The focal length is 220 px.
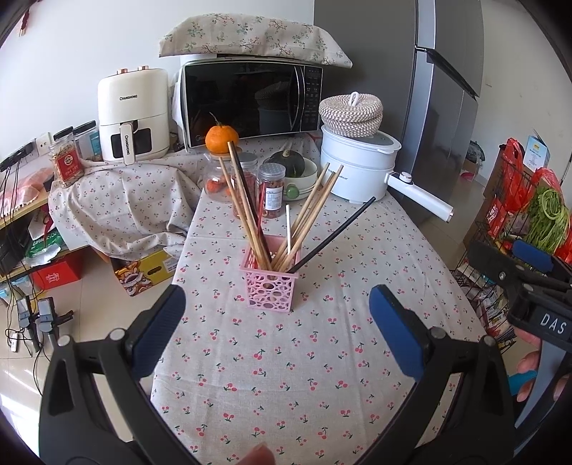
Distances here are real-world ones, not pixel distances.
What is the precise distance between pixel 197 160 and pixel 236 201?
414mm

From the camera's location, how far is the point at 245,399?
0.22 m

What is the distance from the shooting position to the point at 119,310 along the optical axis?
0.60 metres

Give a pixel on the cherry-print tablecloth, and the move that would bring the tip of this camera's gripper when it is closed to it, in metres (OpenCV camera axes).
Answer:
(286, 358), offset (0.015, 0.156, 0.143)

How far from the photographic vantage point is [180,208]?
0.63 meters

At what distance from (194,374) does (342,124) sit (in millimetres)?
571

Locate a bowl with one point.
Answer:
(291, 165)

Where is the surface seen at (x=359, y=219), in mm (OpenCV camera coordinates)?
(213, -13, 540)

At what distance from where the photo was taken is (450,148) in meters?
0.74

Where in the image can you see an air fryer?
(134, 114)

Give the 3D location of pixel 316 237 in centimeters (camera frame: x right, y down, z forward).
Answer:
(9.0, 2.8, 48.3)

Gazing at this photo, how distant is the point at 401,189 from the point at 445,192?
0.83 meters

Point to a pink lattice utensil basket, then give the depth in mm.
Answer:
(271, 283), 293 mm

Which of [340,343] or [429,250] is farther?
[429,250]

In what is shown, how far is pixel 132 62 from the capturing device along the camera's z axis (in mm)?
507

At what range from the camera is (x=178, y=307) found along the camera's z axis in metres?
0.10

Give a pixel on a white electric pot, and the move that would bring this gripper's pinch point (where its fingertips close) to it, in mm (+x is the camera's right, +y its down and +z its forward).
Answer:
(358, 168), offset (208, -178, 390)

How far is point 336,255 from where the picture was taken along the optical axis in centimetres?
44.4

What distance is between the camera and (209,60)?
43.8 centimetres

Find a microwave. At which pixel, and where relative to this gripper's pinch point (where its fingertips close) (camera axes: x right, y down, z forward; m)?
(250, 102), offset (-0.075, -0.396, 0.446)

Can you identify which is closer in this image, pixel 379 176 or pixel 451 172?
pixel 379 176

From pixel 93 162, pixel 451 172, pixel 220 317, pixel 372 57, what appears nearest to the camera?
pixel 220 317

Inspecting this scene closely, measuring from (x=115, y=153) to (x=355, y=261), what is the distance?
70.5cm
